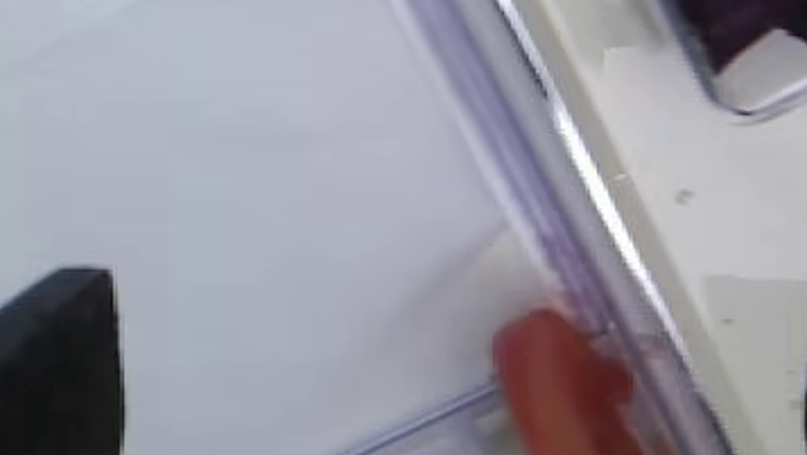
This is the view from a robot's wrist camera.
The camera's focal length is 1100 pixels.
Distance from the fingertips to the tomato slice @ (x=563, y=388): 12.7 cm.
